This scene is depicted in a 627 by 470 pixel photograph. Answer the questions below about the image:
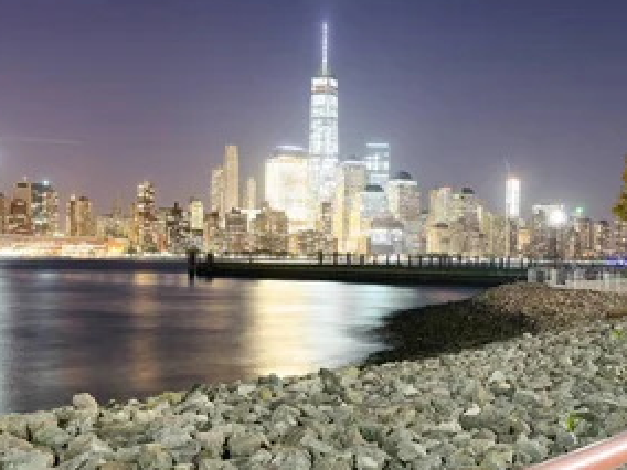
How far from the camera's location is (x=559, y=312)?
1717 inches

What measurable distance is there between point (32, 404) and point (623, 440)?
996 inches

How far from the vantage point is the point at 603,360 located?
58.2 feet

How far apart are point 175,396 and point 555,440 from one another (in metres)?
7.38

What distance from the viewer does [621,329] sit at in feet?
85.3

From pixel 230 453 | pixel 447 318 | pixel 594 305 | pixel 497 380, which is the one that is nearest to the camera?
pixel 230 453

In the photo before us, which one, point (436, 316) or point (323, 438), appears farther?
point (436, 316)

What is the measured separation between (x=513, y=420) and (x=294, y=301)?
221ft

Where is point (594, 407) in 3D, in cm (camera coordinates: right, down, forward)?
(346, 212, 1171)

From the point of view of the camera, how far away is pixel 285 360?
3596cm

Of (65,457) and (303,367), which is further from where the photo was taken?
(303,367)

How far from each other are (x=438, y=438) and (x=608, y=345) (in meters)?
12.0

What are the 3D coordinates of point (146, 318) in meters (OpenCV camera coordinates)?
(-9.68, 4.96, 58.12)

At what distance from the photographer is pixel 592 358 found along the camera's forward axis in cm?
1822

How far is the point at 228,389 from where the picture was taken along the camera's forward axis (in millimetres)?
16373

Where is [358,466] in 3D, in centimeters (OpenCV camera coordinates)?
(41, 213, 886)

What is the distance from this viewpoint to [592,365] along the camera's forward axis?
16.8m

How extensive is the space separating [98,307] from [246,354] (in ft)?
107

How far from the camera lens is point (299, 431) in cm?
1073

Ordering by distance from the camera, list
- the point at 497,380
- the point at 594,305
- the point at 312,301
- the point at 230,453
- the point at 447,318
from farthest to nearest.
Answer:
the point at 312,301
the point at 447,318
the point at 594,305
the point at 497,380
the point at 230,453

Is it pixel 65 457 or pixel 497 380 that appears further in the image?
pixel 497 380

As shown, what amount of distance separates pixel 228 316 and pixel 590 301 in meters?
24.2

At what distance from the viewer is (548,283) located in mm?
59363
